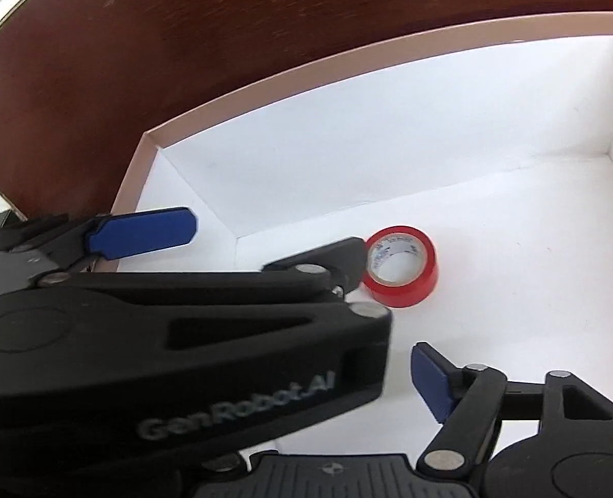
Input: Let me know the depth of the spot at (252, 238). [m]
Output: 0.285m
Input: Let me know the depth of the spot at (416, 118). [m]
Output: 0.211m
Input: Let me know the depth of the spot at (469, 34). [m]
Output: 0.167m
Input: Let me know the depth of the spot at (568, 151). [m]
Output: 0.221m
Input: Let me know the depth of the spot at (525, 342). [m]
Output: 0.176m
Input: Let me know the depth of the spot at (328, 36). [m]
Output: 0.190m
